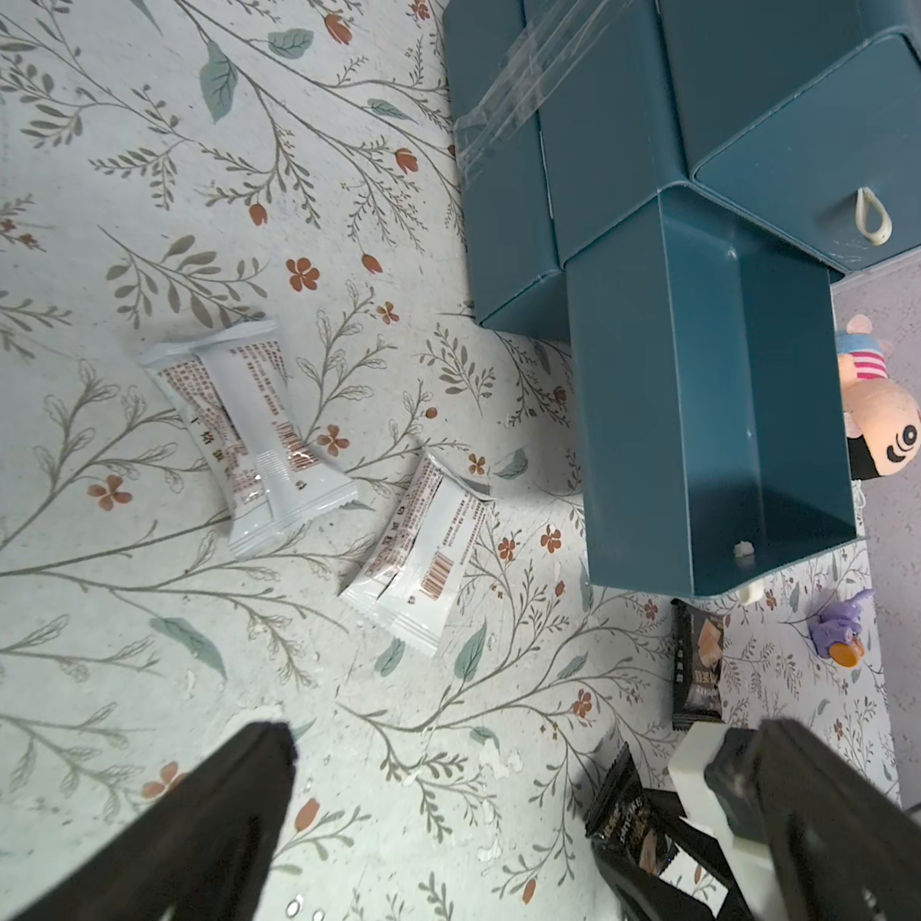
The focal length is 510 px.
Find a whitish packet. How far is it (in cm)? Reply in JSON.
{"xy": [405, 586], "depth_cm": 24.1}
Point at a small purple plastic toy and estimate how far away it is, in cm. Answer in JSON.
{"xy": [835, 625], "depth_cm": 51.2}
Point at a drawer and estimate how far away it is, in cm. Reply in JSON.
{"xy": [697, 302], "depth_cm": 32.8}
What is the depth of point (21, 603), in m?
0.17
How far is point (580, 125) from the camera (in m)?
0.24
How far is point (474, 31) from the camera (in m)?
0.31
